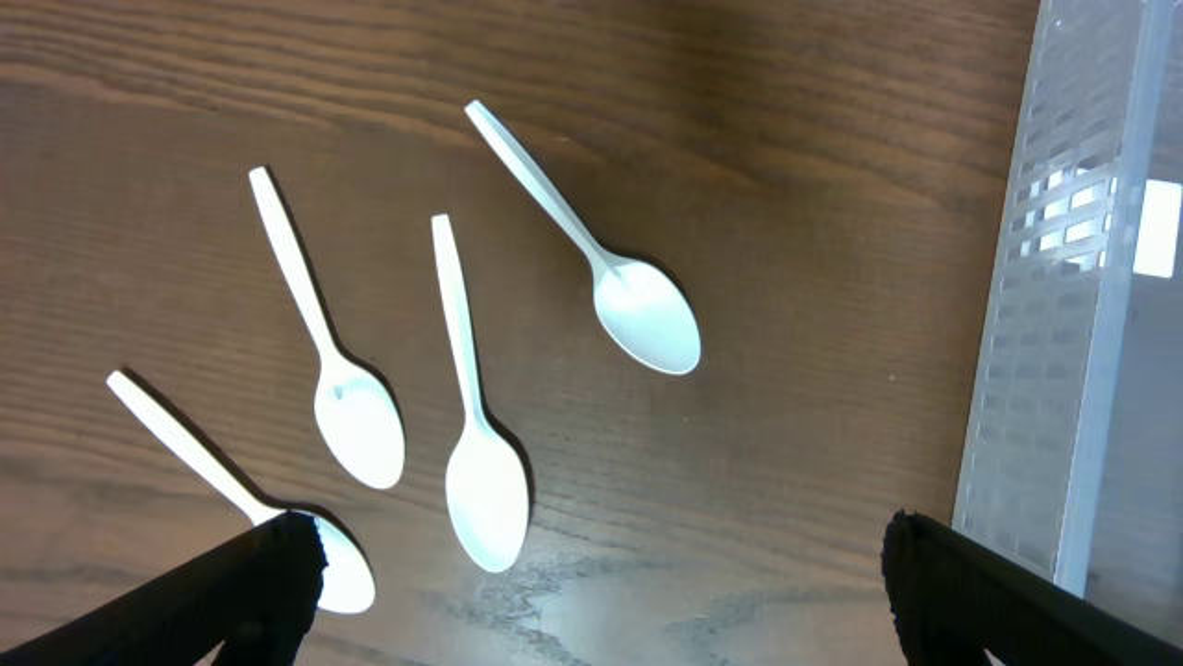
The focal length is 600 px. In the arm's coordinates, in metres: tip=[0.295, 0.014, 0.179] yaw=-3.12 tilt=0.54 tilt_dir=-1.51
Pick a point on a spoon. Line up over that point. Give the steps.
Spoon: pixel (359, 422)
Going straight down, the gripper lands at: (602, 438)
Gap right in the picture: about -0.116 m
Gap up in the picture: about 0.007 m
Picture right, in the arm's axes = (cos(yaw), sin(yaw)) = (cos(-3.12), sin(-3.12)) = (-1.000, -0.022)
Picture up, in the arm's axes = (-sin(yaw), cos(yaw)) = (0.022, -1.000)
Move = gap right * picture right + gap up * picture up = -0.116 * (-1.000, -0.022) + 0.007 * (0.022, -1.000) = (0.116, -0.004) m
New position = tip + move = (0.295, 0.014) + (0.116, -0.004) = (0.411, 0.010) m
Length of the move = sqrt(0.116^2 + (-0.004)^2) = 0.116 m
Lined up already (within 0.02 m)? 0.116 >= 0.02, so no
